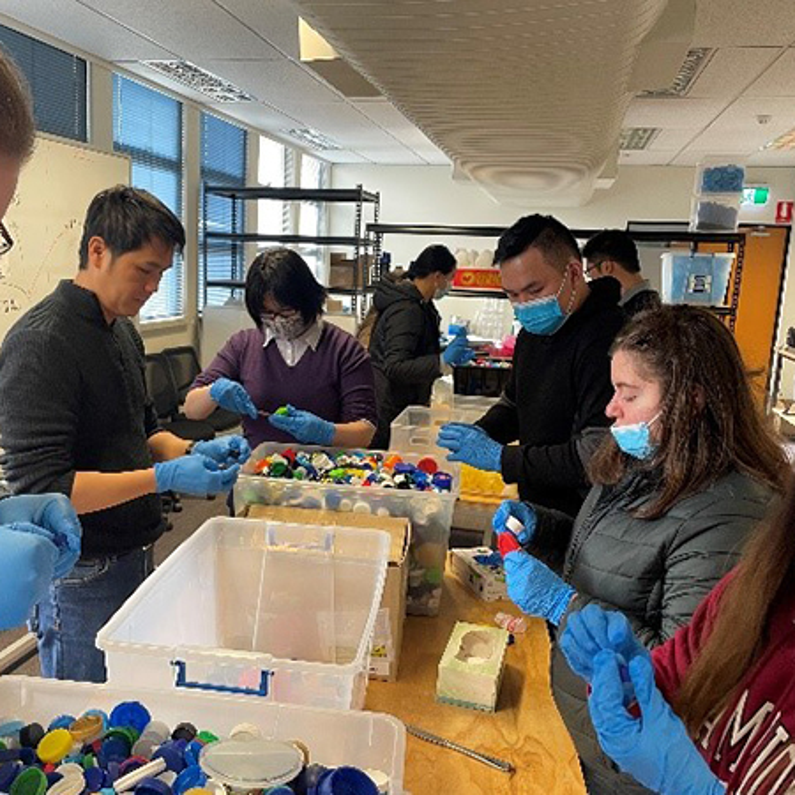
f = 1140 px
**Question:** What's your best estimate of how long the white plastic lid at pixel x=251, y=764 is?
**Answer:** 13 centimeters.

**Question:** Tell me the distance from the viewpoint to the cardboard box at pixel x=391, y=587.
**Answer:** 201 centimeters.

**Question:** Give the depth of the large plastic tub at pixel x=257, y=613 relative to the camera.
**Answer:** 202 centimeters.

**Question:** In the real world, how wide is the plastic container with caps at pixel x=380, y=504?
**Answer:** 42 centimeters.

